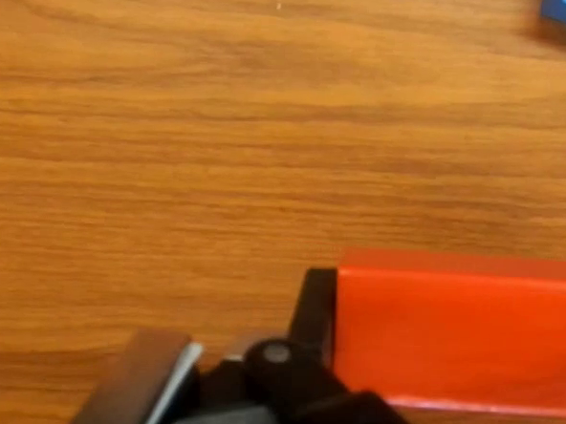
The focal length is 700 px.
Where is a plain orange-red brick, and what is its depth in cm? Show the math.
Location: (482, 343)
Edges: (477, 411), (488, 257)
Span in the image = √((488 − 477)² + (411 − 257)²) = 154 px
Real span ≈ 3.3 cm
Depth = focal length × real span / span in the image = 700 × 3.3 / 154 = 15.0 cm
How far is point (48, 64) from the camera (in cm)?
30.2
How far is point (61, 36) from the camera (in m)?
0.300
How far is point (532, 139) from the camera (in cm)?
30.9
